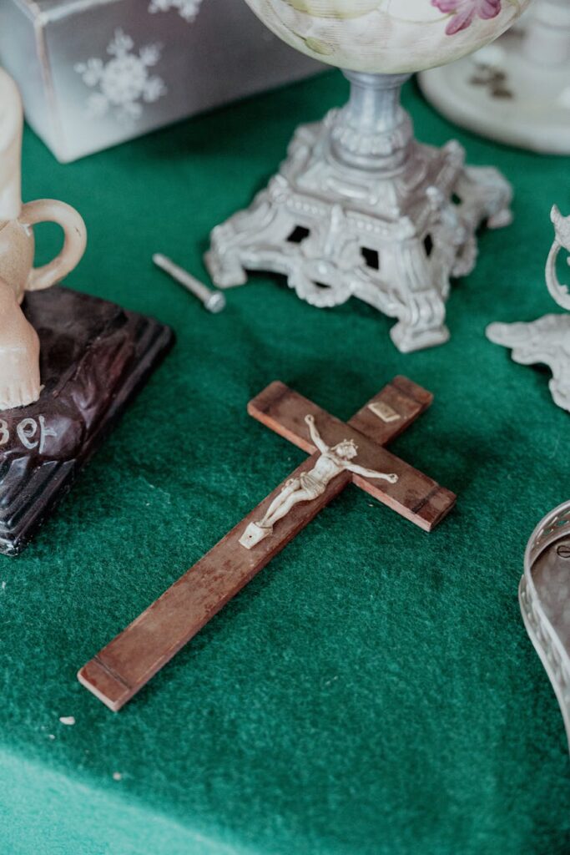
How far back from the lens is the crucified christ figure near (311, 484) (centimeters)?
Its depth is about 70.2 centimeters.
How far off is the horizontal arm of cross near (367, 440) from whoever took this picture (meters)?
About 0.725 meters from the camera.
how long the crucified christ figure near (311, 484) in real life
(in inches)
Approximately 2.9 inches.
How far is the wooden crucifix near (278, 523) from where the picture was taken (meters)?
The camera is 0.695 meters from the wooden crucifix near (278, 523).
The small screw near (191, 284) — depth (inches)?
32.2 inches.
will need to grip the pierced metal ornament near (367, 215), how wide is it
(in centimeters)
About 16.7 centimeters.
